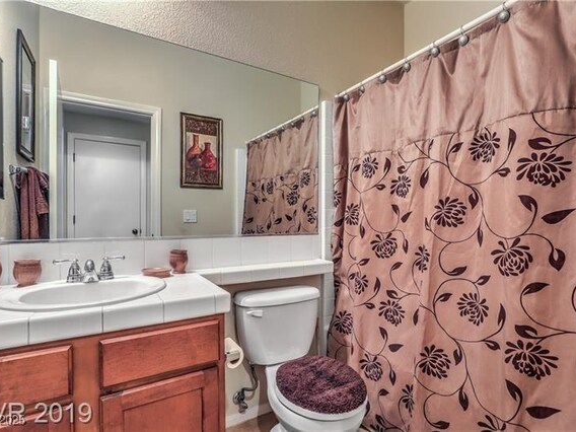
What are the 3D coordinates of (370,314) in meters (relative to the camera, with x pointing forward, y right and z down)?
(1.64, 0.43, 0.51)

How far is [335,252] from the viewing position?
6.25ft

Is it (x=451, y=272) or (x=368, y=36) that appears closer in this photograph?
(x=451, y=272)

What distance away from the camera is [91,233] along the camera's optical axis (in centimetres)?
139

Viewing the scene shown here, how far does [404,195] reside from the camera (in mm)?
1493

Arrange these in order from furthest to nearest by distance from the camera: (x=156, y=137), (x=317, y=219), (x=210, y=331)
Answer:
(x=317, y=219) → (x=156, y=137) → (x=210, y=331)

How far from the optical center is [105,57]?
1439mm

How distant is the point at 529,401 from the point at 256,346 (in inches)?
42.2

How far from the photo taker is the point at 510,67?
110 cm

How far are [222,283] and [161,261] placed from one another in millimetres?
297

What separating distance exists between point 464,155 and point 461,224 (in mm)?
270

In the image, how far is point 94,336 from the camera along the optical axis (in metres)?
0.88

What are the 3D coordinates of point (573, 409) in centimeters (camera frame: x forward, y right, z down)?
(95, 86, 58)

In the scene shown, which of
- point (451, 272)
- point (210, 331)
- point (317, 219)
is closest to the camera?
point (210, 331)

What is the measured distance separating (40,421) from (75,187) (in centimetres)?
89

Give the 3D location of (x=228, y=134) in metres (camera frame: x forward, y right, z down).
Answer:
(1.71, -0.31, -0.44)

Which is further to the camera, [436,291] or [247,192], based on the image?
[247,192]

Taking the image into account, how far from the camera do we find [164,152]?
1552 mm

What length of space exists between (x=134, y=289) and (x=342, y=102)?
148cm

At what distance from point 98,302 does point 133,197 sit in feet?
2.18

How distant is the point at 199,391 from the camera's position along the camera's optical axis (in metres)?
1.01

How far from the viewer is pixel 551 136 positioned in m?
1.00

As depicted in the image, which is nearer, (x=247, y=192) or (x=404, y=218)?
(x=404, y=218)
